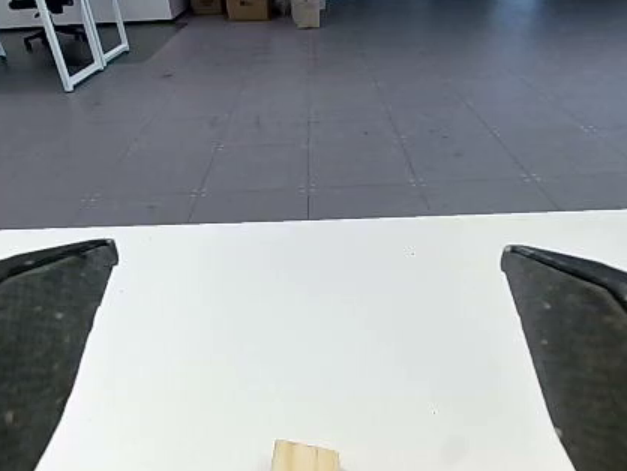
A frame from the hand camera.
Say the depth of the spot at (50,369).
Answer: 76mm or so.
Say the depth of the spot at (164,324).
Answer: 358mm or so.
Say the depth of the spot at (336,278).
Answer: 391mm or so.
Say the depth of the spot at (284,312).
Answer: 361mm or so.
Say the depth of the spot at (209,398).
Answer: 301mm or so.
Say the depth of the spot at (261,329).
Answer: 348mm or so.
